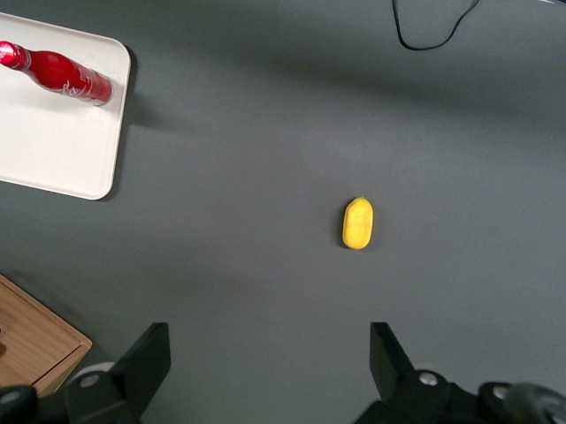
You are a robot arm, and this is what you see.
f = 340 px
The true width of the yellow lemon is 5.0 centimeters.
The direct distance between the yellow lemon at column 357, row 223 and the coke bottle at column 59, row 73 works out to 47.5 centimeters.
Physically, the yellow lemon is about 8.7 centimeters in length.
Measured from the camera, the coke bottle is 44.6 centimeters away.
The distance from the camera to the cream tray is 57.5 centimeters.
